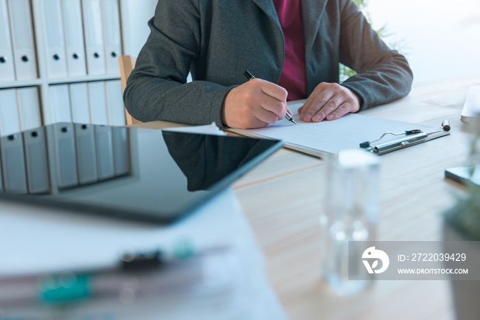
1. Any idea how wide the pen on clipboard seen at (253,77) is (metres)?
0.01 metres
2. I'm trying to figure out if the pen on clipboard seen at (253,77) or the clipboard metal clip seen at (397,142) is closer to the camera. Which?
the clipboard metal clip
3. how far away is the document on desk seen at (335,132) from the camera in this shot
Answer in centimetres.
80 centimetres
